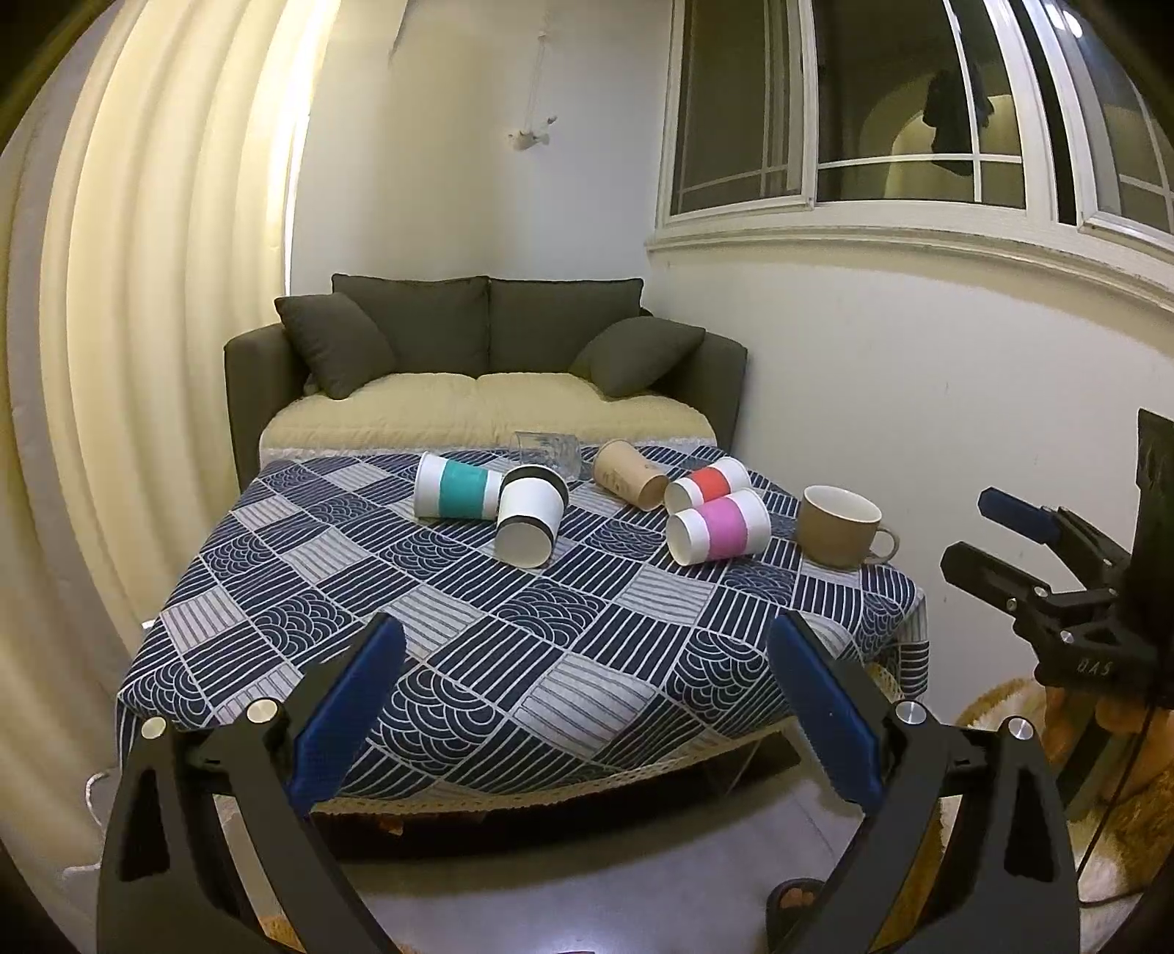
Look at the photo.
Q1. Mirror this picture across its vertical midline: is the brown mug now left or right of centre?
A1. Left

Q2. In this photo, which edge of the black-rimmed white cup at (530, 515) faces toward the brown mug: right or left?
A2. Right

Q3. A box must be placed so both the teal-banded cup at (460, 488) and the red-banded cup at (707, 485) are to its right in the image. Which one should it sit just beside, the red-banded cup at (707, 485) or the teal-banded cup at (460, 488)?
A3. The teal-banded cup

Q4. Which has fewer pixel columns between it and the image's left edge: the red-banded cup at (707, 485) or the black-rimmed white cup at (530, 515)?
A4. The black-rimmed white cup

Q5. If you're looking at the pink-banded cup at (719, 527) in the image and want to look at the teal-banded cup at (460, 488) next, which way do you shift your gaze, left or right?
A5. Left

